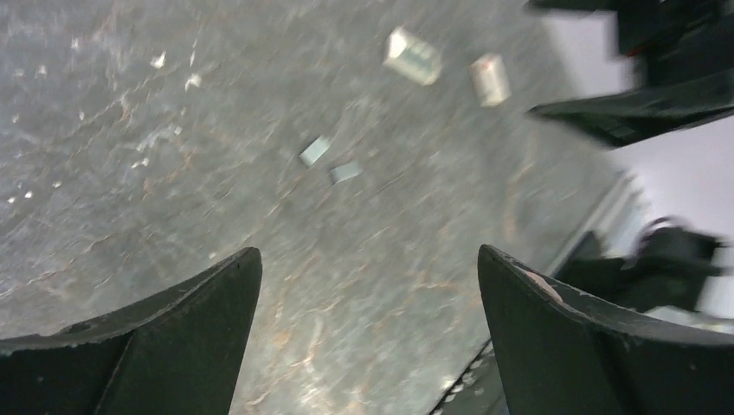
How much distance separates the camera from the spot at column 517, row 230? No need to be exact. 45 cm.
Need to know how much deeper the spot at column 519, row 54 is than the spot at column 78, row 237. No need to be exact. 33 cm.
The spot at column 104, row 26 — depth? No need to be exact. The spot at column 104, row 26 sits about 25 cm away.
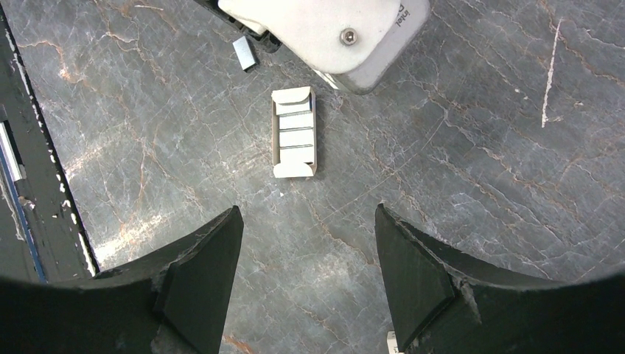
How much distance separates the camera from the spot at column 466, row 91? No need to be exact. 21 cm.
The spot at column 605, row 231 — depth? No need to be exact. The spot at column 605, row 231 sits about 19 cm away.
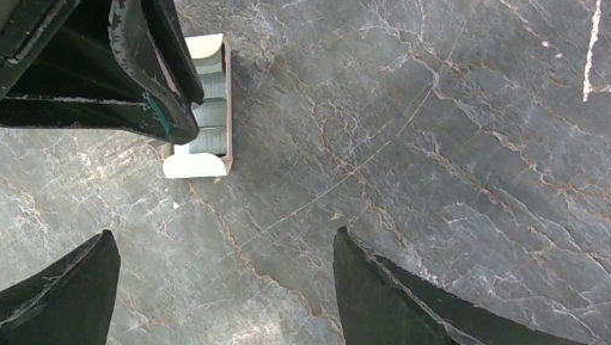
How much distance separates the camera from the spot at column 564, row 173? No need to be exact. 23 cm.
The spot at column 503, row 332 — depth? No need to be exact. The spot at column 503, row 332 sits about 8 cm away.
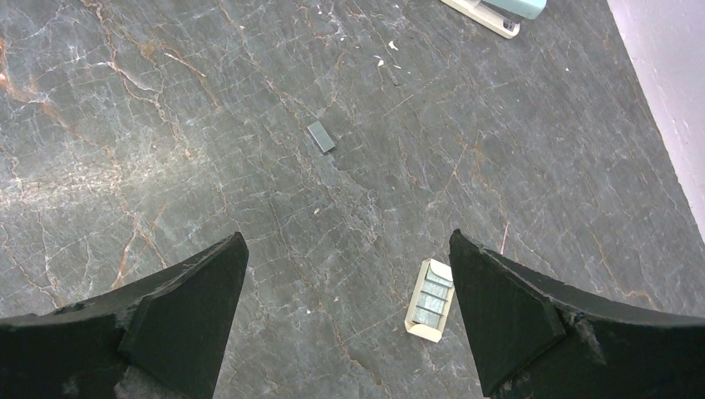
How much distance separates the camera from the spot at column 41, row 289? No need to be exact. 23 cm.
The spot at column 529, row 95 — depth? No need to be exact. The spot at column 529, row 95 sits about 40 cm away.
